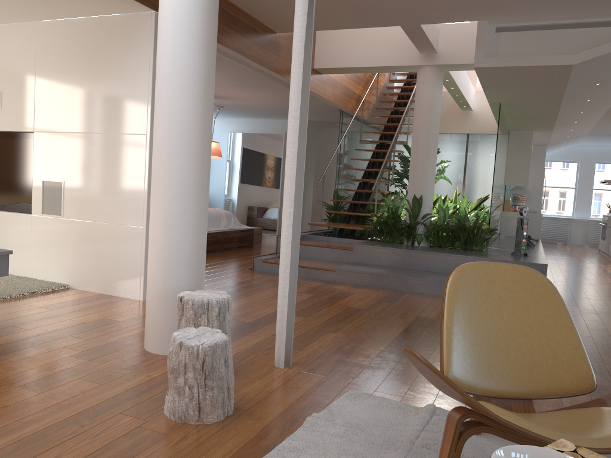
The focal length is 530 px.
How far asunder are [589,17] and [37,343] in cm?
519

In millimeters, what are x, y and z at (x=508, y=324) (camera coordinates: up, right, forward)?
(-361, 764, 1995)

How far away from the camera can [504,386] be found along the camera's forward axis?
1890mm

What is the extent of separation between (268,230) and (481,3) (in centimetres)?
690

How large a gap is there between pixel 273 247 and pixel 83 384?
245 inches

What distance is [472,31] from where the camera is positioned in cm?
620

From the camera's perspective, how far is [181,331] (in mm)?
2286

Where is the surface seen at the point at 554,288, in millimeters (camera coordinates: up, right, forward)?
(-229, 957, 2037)

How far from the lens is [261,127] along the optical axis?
431 inches

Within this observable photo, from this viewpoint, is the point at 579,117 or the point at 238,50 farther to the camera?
the point at 579,117

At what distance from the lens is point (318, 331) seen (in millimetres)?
3666

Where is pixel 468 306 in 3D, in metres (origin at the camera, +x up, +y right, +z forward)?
(-0.29, 0.61, 1.99)

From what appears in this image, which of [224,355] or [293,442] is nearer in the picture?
[293,442]

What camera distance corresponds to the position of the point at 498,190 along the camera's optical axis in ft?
26.6

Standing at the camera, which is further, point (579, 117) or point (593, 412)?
point (579, 117)

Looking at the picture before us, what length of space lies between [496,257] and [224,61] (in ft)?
12.2

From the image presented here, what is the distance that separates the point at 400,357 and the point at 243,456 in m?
1.52

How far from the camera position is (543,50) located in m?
5.03

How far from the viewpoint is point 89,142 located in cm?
440

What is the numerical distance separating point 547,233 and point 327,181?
643 centimetres

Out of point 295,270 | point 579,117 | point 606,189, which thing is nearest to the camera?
point 295,270

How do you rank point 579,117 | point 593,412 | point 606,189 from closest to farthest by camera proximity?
point 593,412 < point 579,117 < point 606,189

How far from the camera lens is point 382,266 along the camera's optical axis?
238 inches
